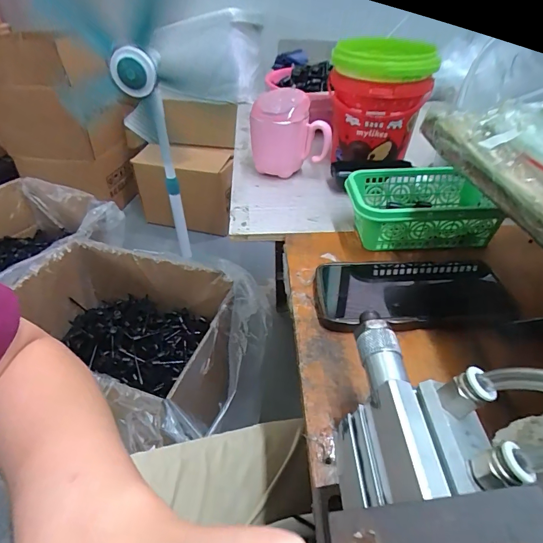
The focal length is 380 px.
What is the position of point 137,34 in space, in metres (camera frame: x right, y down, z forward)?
(-0.305, -0.541, 0.859)

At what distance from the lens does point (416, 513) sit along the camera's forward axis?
0.418 ft

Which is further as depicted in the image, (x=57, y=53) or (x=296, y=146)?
(x=57, y=53)

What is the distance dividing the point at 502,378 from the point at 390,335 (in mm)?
73

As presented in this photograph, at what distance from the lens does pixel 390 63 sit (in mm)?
440

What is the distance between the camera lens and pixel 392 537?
0.124 metres

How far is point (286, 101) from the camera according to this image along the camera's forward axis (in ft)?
1.603

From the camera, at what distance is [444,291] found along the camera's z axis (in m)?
0.415

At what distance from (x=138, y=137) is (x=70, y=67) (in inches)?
23.58

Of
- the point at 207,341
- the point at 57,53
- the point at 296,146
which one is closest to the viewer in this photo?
the point at 296,146

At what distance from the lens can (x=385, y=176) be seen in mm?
428

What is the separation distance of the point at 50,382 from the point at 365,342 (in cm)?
19.0

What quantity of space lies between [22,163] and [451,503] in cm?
215.1

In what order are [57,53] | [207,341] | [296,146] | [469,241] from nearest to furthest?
[469,241] < [296,146] < [207,341] < [57,53]

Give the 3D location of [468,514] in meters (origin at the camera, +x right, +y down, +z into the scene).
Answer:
(0.064, 0.079, 0.123)

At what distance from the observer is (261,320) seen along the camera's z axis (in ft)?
2.233

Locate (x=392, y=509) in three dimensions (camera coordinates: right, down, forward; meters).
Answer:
(0.042, 0.083, 0.130)

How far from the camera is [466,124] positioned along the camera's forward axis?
0.999 ft

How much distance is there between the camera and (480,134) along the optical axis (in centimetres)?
28.1

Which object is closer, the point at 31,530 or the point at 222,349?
the point at 31,530

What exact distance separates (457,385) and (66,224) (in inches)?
49.11

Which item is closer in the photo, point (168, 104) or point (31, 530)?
point (31, 530)

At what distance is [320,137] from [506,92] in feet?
0.857
